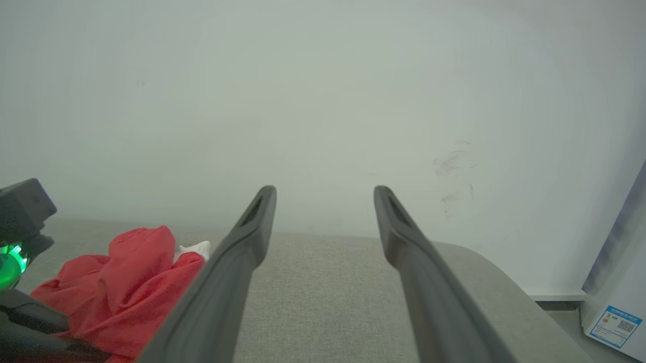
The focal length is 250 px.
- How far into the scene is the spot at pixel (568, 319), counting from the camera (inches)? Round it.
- 28 in
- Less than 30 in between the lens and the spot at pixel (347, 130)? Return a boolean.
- True
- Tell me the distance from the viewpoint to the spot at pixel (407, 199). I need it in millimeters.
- 624 mm
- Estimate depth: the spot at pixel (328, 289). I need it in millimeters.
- 317 mm
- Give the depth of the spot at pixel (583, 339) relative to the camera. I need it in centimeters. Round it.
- 66 cm
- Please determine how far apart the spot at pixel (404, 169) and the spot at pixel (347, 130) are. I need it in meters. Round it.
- 0.17 m
